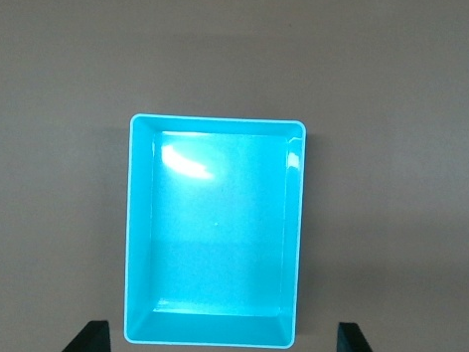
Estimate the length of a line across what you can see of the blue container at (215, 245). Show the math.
Real span ~ 32.5 cm
Opposite edges: (211, 345), (218, 118)
Span in the image = sqrt((218 - 211)**2 + (345 - 118)**2) = 227 px
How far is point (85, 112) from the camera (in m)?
0.624
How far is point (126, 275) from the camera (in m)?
0.536
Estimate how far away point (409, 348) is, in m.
0.656
